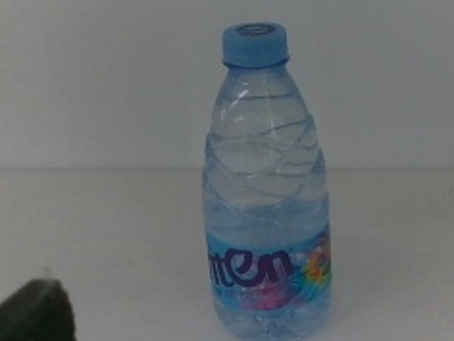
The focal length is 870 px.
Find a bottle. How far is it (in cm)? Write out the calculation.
Location: (262, 180)
Edges: (202, 185), (323, 181)
Span in the image = √((323 - 202)² + (185 - 181)²) = 121 px
True span ≈ 6.1 cm
Distance from the camera = focal length × true span / span in the image = 870 × 6.1 / 121 = 43.9 cm
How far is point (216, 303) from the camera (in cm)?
46.0
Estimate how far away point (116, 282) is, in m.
0.522
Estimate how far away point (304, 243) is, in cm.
43.7
